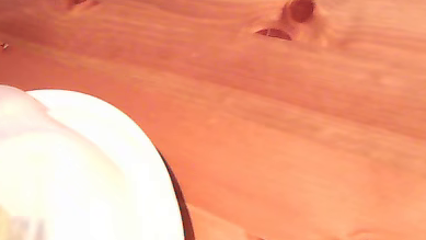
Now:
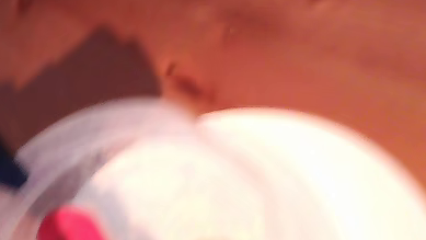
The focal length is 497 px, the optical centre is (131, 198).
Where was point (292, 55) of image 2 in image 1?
[54, 57]
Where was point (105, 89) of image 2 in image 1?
out of view
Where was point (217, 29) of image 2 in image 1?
out of view
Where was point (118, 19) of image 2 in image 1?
out of view
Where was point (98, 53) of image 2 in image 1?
out of view
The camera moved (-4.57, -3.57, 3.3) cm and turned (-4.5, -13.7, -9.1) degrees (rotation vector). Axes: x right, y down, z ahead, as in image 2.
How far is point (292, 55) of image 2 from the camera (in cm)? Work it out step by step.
Same point in image 1: (54, 57)
Lens distortion: small
Without the rotation = (54, 57) rotated by (4.5, 13.7, 9.1) degrees = (200, 13)
Disparity in x = 200 − 292 = -92 px
Pixels from centre = 200 − 131 = 69 px
Depth = (focal length × move right − pixels from centre × move ahead) / disparity = (497 × (-4.57) − 69 × 3.3) / (-92) = (-2271.29 − 227.7) / (-92) = -2498.99 / (-92) = 27.2 cm
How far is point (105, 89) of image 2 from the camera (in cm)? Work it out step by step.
Same point in image 1: out of view, so can't triangulate
Estimated depth ≈ 34.8 cm
